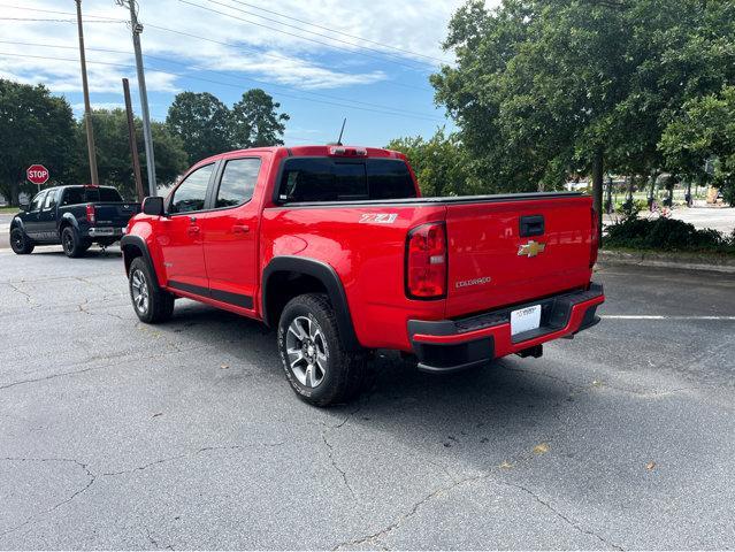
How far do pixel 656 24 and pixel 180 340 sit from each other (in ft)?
27.4

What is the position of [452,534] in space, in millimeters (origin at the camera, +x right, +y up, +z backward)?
(389, -1181, -2436)

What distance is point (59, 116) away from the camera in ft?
169

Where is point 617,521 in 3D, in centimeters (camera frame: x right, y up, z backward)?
(117, -115, -250)

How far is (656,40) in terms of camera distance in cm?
802

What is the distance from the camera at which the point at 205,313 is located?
270 inches

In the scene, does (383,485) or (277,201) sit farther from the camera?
(277,201)

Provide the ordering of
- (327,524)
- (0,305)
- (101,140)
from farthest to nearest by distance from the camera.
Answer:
(101,140)
(0,305)
(327,524)

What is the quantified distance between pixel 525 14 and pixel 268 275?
10.1 meters

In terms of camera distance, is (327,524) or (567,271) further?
(567,271)

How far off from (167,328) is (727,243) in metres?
10.2

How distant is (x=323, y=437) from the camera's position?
3395 mm

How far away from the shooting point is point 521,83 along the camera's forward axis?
33.1 ft

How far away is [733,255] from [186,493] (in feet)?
33.9

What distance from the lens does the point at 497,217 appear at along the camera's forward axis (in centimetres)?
325

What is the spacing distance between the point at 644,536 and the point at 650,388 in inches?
78.0

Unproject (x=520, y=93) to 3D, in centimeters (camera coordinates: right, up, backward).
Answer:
(294, 351, -1025)

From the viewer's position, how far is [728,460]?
9.93 feet

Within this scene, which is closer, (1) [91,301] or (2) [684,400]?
(2) [684,400]

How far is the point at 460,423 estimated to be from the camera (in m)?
3.55

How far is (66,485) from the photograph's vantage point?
9.47ft

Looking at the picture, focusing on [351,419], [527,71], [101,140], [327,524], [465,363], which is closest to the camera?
[327,524]

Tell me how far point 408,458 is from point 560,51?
27.7 ft
